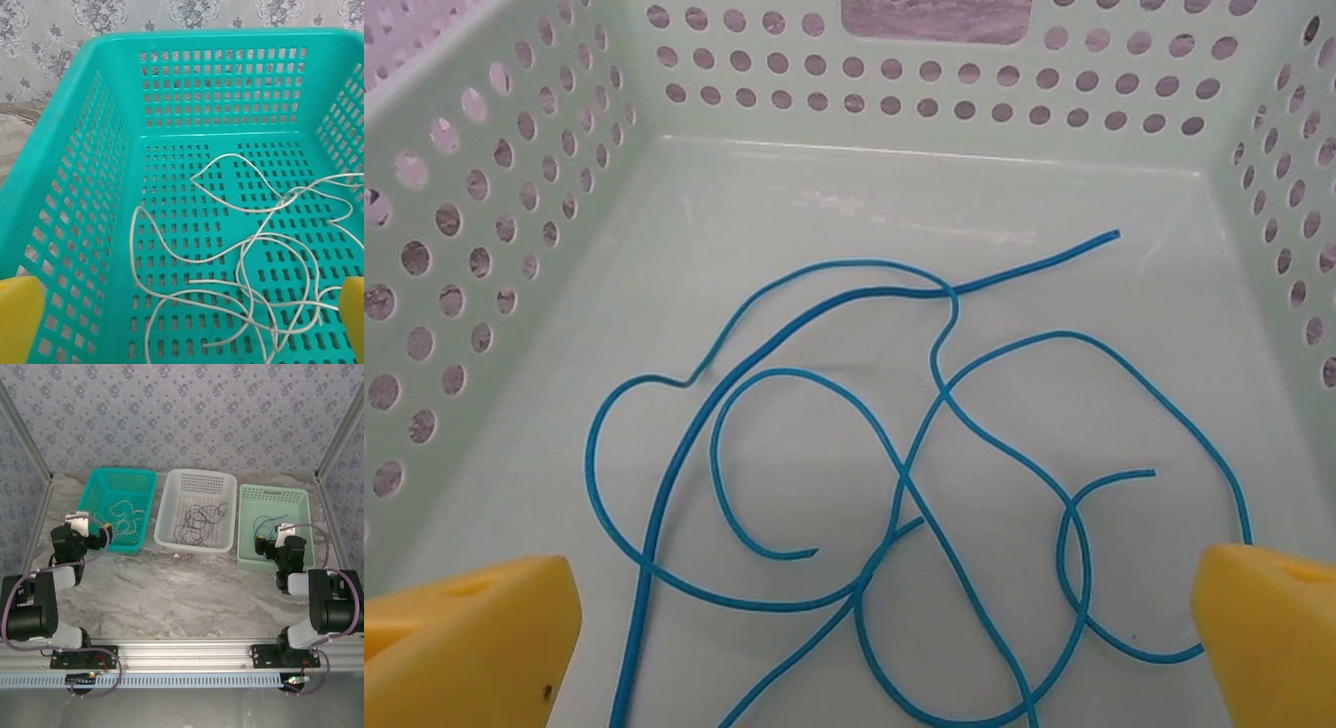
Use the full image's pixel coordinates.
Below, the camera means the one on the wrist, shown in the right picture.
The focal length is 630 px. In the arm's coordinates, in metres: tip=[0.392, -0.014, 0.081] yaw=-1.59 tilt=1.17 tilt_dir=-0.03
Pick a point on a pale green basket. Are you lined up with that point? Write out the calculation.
Pale green basket: at (491, 199)
Spot straight below the gripper: (883, 684)
Offset right in the picture ≈ -0.109 m
Offset up in the picture ≈ 0.114 m
Picture right, in the arm's axes = (cos(yaw), sin(yaw)) = (cos(-1.59), sin(-1.59)) = (-0.019, -1.000)
Picture up, in the arm's axes = (-sin(yaw), cos(yaw)) = (1.000, -0.019)
Move = offset right × picture right + offset up × picture up = -0.109 × (-0.019, -1.000) + 0.114 × (1.000, -0.019) = (0.116, 0.107) m
Goal = tip + move = (0.392, -0.014) + (0.116, 0.107) = (0.508, 0.093) m
Length of the move = √(0.116² + 0.107²) = 0.158 m
Lined up (within 0.02 m)? 0.158 ≥ 0.02, so no
